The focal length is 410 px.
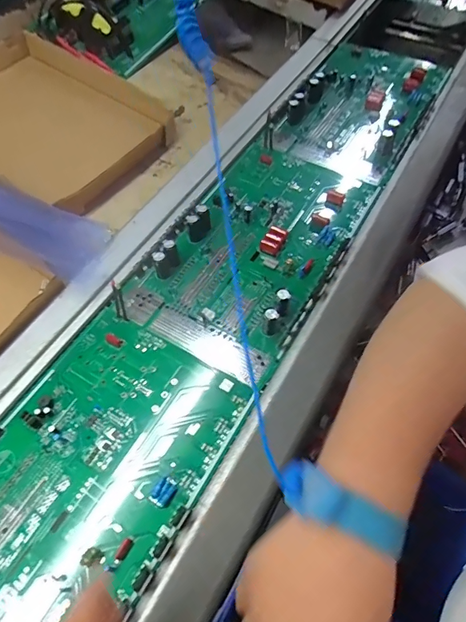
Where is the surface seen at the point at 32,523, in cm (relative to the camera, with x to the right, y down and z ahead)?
(-15.8, 16.7, 32.4)

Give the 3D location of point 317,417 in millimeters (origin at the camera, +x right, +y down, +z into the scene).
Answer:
(75, 95, 365)

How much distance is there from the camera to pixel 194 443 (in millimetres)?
352

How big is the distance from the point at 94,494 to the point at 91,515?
0.015 m

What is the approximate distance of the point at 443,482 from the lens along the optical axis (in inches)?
13.56

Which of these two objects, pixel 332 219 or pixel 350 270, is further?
pixel 332 219

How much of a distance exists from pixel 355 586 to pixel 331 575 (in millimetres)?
12

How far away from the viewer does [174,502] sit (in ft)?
1.077

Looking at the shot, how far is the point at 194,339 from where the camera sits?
16.06 inches

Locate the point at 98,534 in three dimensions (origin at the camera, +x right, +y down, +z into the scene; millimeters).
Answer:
(-105, 174, 320)

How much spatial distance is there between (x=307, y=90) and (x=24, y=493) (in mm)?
607

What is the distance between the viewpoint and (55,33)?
2.154 feet

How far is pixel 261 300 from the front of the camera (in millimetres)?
425

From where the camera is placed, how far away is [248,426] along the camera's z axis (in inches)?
13.93

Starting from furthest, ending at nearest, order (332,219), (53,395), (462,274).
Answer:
(332,219)
(53,395)
(462,274)

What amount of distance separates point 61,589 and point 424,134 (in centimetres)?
63.6

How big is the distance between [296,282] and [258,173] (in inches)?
7.21

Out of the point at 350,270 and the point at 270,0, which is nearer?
the point at 350,270

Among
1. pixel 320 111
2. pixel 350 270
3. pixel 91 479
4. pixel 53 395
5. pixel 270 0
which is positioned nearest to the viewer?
pixel 91 479

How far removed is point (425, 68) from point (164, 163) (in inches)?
16.77

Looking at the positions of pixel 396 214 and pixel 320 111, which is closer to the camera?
pixel 396 214

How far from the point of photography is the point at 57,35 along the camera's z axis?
2.145 feet

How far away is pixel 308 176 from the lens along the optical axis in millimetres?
533
